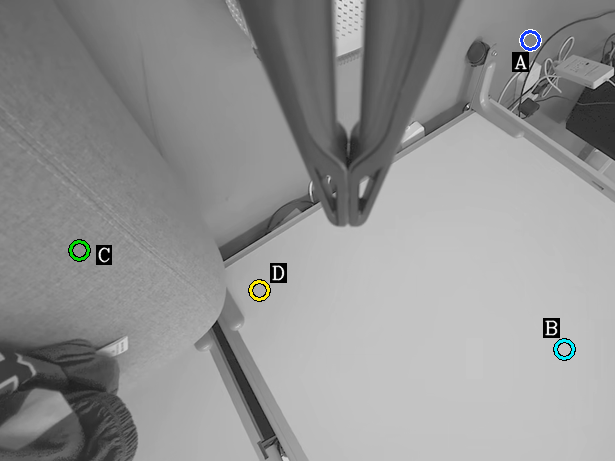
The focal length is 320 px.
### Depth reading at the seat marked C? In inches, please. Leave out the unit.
9.8

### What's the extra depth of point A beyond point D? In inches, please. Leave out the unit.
7.9

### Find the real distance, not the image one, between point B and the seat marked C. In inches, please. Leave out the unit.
31.9

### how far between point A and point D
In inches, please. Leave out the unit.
47.7

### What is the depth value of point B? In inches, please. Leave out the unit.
22.9

